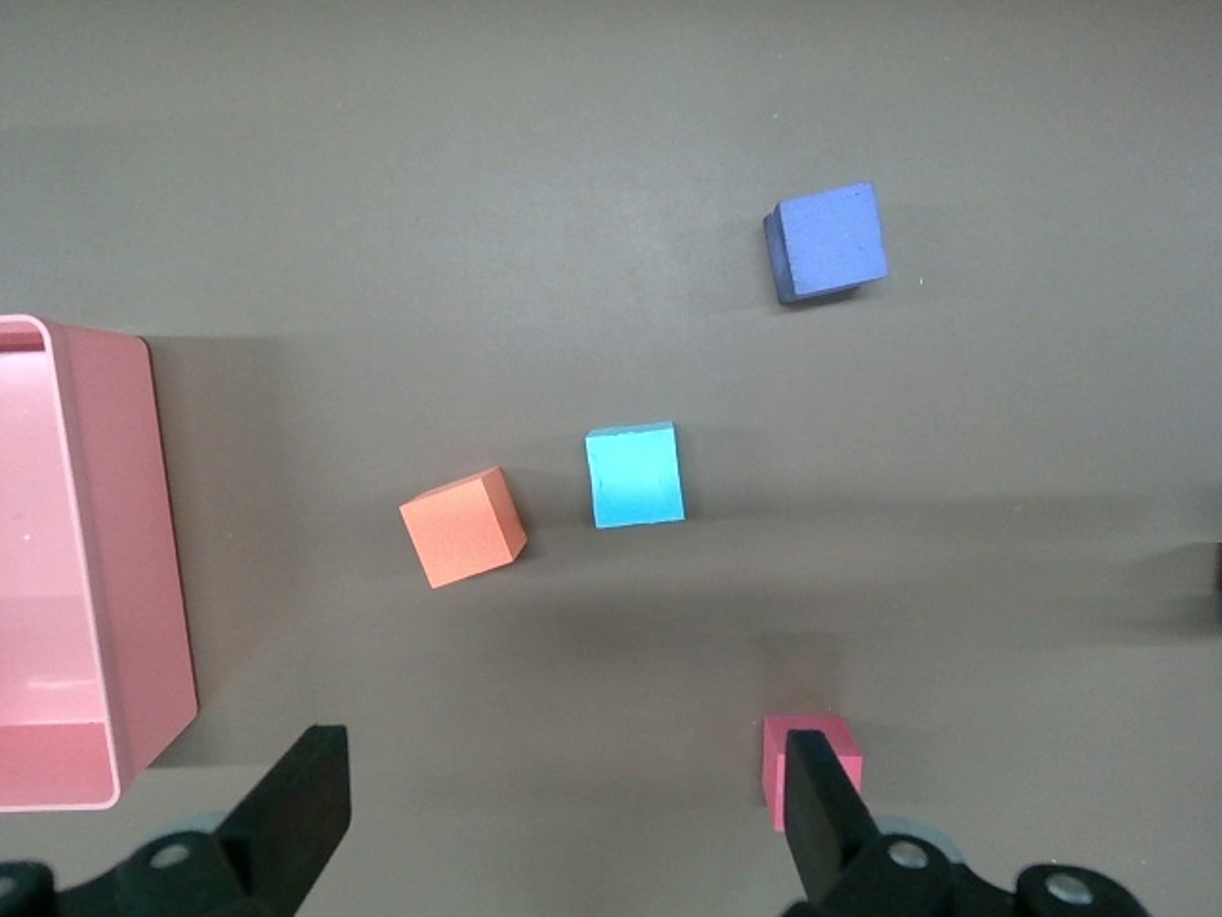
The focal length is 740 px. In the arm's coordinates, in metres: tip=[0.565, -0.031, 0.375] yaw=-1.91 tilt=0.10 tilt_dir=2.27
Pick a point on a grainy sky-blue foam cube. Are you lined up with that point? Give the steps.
Grainy sky-blue foam cube: at (634, 459)
Going straight down, the gripper lands at: (625, 477)
Error right in the image ~ 0.006 m
Error up in the image ~ 0.012 m
Image right, in the arm's axes = (cos(yaw), sin(yaw)) = (cos(-1.91), sin(-1.91)) = (-0.333, -0.943)
Image up, in the arm's axes = (-sin(yaw), cos(yaw)) = (0.943, -0.333)
Move = error right * image right + error up * image up = 0.006 * (-0.333, -0.943) + 0.012 * (0.943, -0.333) = (0.009, -0.010) m
New position = tip + move = (0.565, -0.031) + (0.009, -0.010) = (0.574, -0.041) m
Distance to move = sqrt(0.009**2 + (-0.010)**2) = 0.013 m
Lined up (within 0.02 m)? 0.013 < 0.02, so yes
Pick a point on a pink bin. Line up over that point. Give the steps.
Pink bin: at (96, 654)
Going straight down, the gripper lands at: (625, 477)
Error right in the image ~ -0.335 m
Error up in the image ~ -0.100 m
Image right, in the arm's axes = (cos(yaw), sin(yaw)) = (cos(-1.91), sin(-1.91)) = (-0.333, -0.943)
Image up, in the arm's axes = (-sin(yaw), cos(yaw)) = (0.943, -0.333)
Move = error right * image right + error up * image up = -0.335 * (-0.333, -0.943) + (-0.100) * (0.943, -0.333) = (0.017, 0.349) m
New position = tip + move = (0.565, -0.031) + (0.017, 0.349) = (0.582, 0.318) m
Distance to move = sqrt(0.017**2 + 0.349**2) = 0.349 m
Already lined up (within 0.02 m)? 0.349 >= 0.02, so no
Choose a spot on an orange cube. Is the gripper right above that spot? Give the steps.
Orange cube: at (464, 526)
Going straight down, the gripper lands at: (625, 477)
Error right in the image ~ -0.106 m
Error up in the image ~ -0.031 m
Image right, in the arm's axes = (cos(yaw), sin(yaw)) = (cos(-1.91), sin(-1.91)) = (-0.333, -0.943)
Image up, in the arm's axes = (-sin(yaw), cos(yaw)) = (0.943, -0.333)
Move = error right * image right + error up * image up = -0.106 * (-0.333, -0.943) + (-0.031) * (0.943, -0.333) = (0.006, 0.110) m
New position = tip + move = (0.565, -0.031) + (0.006, 0.110) = (0.571, 0.079) m
Distance to move = sqrt(0.006**2 + 0.110**2) = 0.110 m
Lined up (within 0.02 m)? 0.110 >= 0.02, so no
